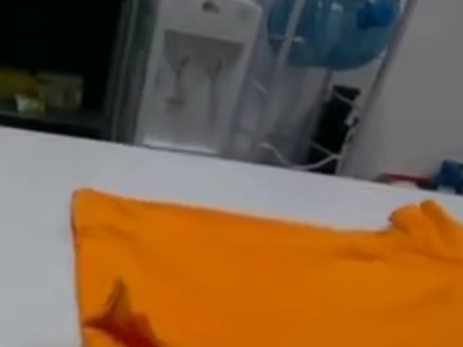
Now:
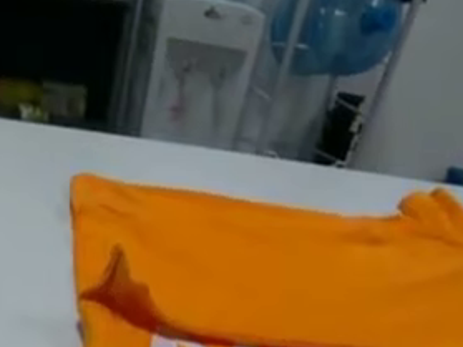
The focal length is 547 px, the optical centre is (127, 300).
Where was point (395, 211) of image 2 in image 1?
[387, 224]
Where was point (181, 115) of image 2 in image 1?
[178, 107]
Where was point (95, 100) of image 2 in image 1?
[91, 91]
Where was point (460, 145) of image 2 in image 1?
[454, 138]
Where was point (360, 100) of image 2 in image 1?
[356, 93]
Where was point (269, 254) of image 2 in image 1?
[263, 272]
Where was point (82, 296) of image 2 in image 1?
[85, 323]
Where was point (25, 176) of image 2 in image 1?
[27, 190]
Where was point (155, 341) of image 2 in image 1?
out of view
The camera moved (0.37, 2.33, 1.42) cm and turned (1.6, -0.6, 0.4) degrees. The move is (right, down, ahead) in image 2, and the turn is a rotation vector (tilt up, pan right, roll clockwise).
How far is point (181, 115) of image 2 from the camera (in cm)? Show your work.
Same point in image 1: (178, 107)
Lens distortion: small
Corrected for the turn = (178, 107) rotated by (-1.6, 0.6, -0.4) degrees = (182, 123)
Parallax in y = 123 - 115 = 8 px, too small to triangulate
Estimated depth ≈ 163.2 cm
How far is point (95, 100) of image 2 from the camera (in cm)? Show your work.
Same point in image 1: (91, 91)
Lens distortion: small
Corrected for the turn = (91, 91) rotated by (-1.6, 0.6, -0.4) degrees = (96, 109)
Parallax in y = 109 - 100 = 9 px, too small to triangulate
Estimated depth ≈ 179.7 cm
